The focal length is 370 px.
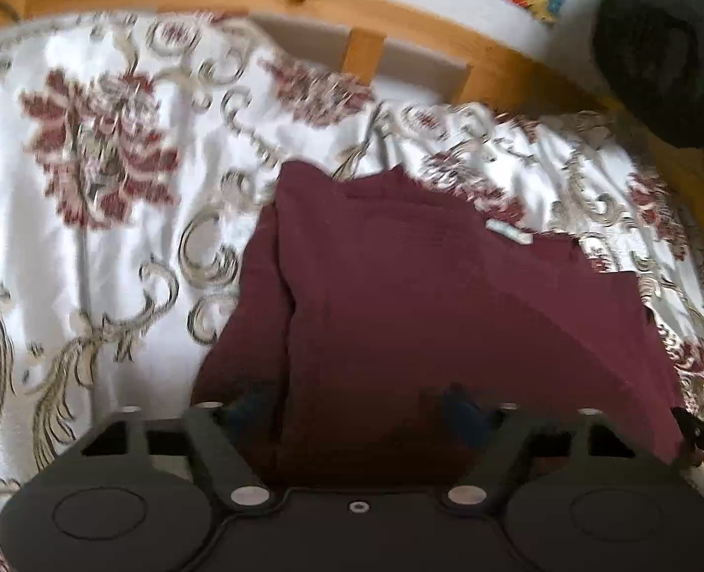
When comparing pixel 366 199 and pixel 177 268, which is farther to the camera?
pixel 366 199

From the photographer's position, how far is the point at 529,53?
518mm

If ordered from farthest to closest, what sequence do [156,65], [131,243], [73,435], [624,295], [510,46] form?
[510,46], [624,295], [156,65], [131,243], [73,435]

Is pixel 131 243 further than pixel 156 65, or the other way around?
pixel 156 65

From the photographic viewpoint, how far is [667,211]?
40.5cm

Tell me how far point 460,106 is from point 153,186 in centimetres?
43.7

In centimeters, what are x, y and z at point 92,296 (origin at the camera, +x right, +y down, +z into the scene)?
(-15.5, 0.5, 18.2)

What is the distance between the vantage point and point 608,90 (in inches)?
21.45

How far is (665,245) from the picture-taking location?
1.257ft

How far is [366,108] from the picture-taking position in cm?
41.8

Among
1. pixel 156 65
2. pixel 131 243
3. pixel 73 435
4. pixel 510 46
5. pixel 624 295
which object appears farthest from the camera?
pixel 510 46

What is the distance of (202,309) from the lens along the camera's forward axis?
216mm

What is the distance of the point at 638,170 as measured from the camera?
422mm

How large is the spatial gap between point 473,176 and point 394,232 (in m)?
0.15

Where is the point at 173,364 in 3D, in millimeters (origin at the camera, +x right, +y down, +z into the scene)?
(-98, 42, 184)

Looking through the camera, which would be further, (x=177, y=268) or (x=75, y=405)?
(x=177, y=268)

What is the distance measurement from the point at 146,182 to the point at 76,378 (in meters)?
0.17

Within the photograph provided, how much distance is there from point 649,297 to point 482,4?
51.0 cm

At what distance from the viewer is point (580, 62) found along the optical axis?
20.90 inches

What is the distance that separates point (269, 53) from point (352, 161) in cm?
20.2

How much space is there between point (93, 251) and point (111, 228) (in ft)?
0.08

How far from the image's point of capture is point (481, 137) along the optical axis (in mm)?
447

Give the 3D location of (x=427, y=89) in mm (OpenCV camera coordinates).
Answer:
(116, -307, 512)
